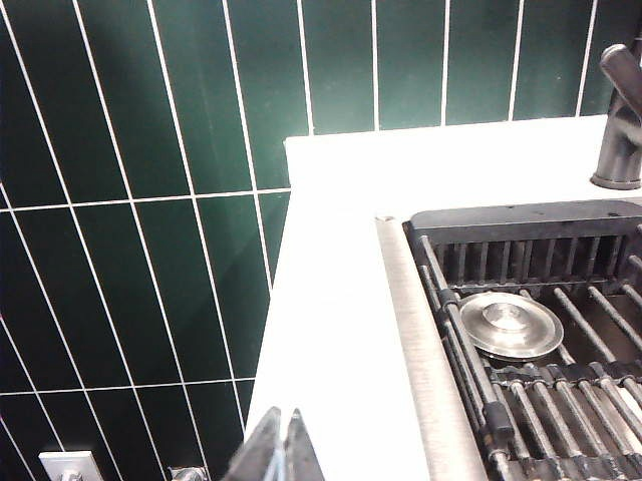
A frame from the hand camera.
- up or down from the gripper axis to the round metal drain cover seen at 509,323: down
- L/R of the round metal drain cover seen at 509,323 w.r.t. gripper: right
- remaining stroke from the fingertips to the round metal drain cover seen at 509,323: 23 cm
